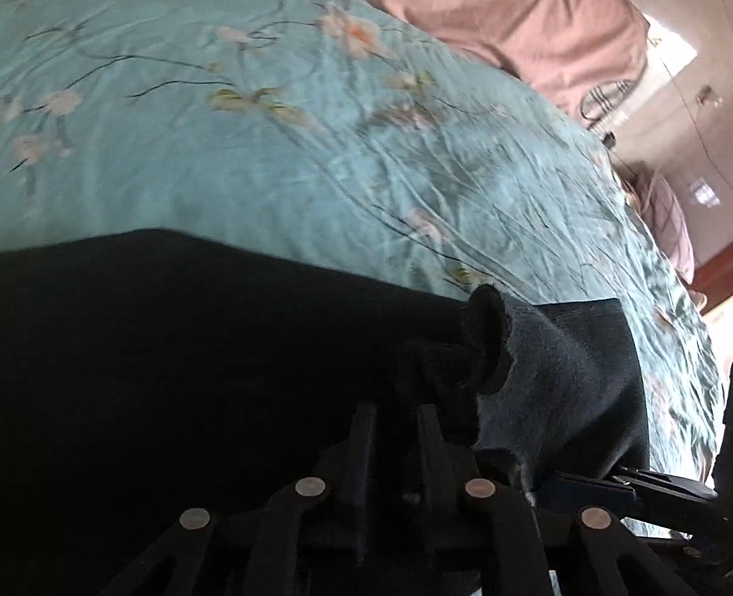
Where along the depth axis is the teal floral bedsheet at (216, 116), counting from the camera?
Roughly 20.4 centimeters

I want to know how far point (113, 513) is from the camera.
Roughly 8.5 centimeters

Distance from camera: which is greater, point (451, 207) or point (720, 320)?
Point (720, 320)

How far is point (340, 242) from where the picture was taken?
Roughly 20.7 centimeters

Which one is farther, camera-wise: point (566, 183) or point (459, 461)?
Point (566, 183)

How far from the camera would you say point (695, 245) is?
Roughly 132.4 centimeters

